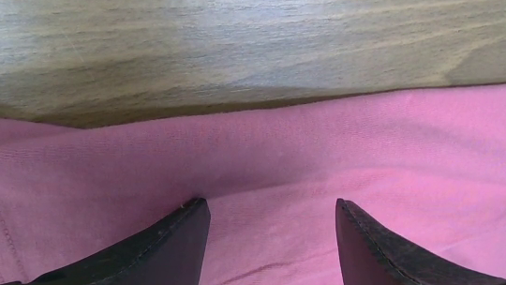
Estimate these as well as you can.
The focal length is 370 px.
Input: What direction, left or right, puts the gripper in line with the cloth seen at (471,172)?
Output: right
